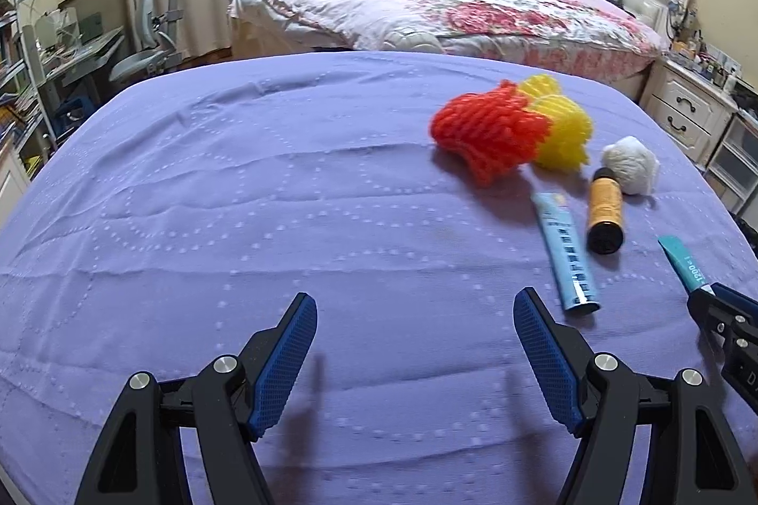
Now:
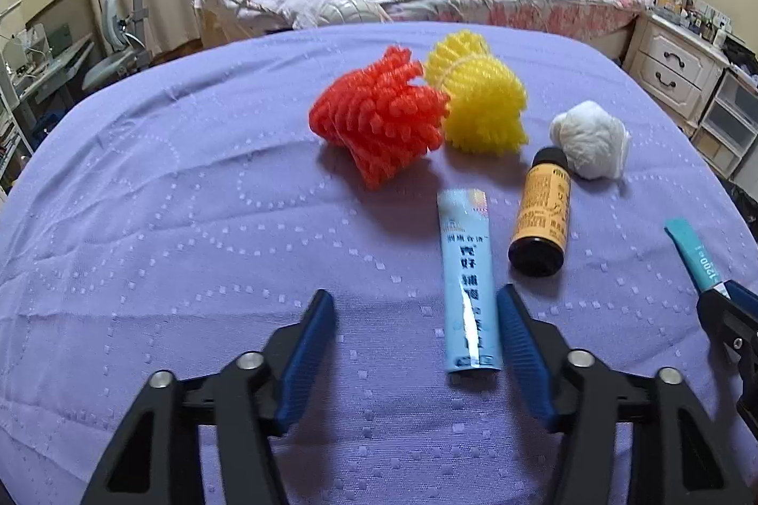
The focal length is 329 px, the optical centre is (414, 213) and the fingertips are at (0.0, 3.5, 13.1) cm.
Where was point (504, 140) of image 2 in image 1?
[575, 159]
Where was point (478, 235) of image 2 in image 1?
[567, 223]
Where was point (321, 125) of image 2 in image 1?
[443, 132]
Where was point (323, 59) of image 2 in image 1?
[407, 80]
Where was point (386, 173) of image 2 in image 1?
[501, 173]
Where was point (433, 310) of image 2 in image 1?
[541, 271]
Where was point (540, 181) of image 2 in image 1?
[604, 188]
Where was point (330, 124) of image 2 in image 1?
[452, 132]
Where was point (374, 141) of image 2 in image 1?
[492, 148]
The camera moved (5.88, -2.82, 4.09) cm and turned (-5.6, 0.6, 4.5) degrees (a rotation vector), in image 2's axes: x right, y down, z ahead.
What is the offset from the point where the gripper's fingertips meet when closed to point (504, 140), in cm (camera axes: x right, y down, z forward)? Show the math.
In image 1: (575, 159)
Lens distortion: too large to triangulate
Depth by eye: about 16.4 cm
Right of the camera: about 4.7 cm
Down from the camera: about -3.8 cm
From the fingertips = (right, down, depth) - fingertips = (4.7, -3.8, 16.4) - (0.0, 3.5, 13.1) = (4.7, -7.3, 3.3) cm
If I closed now, would that point be between the fingertips? no
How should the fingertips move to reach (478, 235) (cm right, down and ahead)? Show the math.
In image 1: (567, 223)
Lens distortion: too large to triangulate
Depth by eye: about 13.7 cm
Right of the camera = (x - centre x) * depth / focal length = (478 - 414) * 13.7 / 329 = 2.7 cm
Down from the camera = (y - centre y) * depth / focal length = (235 - 213) * 13.7 / 329 = 0.9 cm
From the fingertips = (right, down, depth) - fingertips = (2.7, 0.9, 13.7) - (0.0, 3.5, 13.1) = (2.7, -2.6, 0.6) cm
If I closed now, would that point be between the fingertips? no
